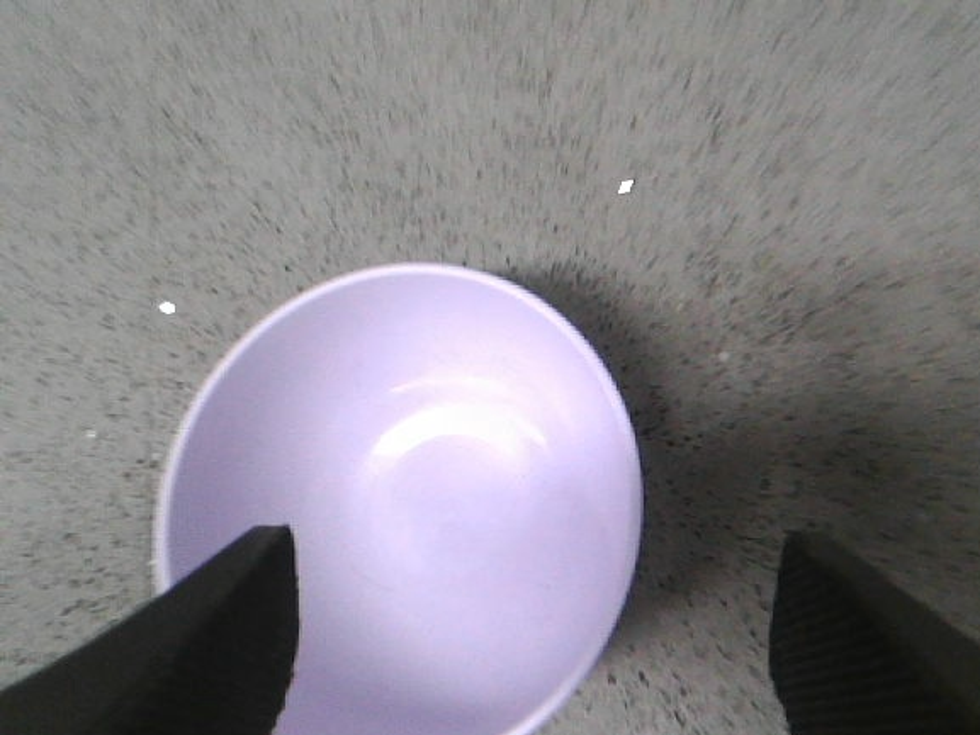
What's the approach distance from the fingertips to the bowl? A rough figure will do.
About 5 inches.

